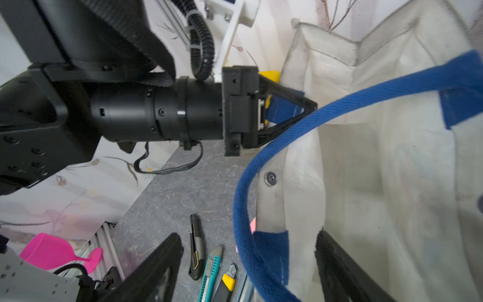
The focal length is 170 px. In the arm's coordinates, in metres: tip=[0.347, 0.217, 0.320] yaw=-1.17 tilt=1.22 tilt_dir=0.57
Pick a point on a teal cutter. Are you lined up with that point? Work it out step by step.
Teal cutter: pixel (213, 260)
Going straight down, the gripper lands at: (318, 288)
Offset right in the image ≈ -0.217 m
Offset up in the image ≈ 0.051 m
Image right, in the arm's axes = (cos(yaw), sin(yaw)) = (cos(-1.17), sin(-1.17)) = (0.390, -0.921)
Image up, in the arm's axes = (-sin(yaw), cos(yaw)) = (0.921, 0.390)
Move = offset right × image right + offset up × image up = -0.217 × (0.390, -0.921) + 0.051 × (0.921, 0.390) = (-0.038, 0.220) m
Target = tip + move = (0.347, 0.217) + (-0.038, 0.220) = (0.309, 0.437) m
Length of the move = √((-0.038)² + 0.220²) = 0.223 m
Lined up (within 0.02 m)? 0.223 ≥ 0.02, so no
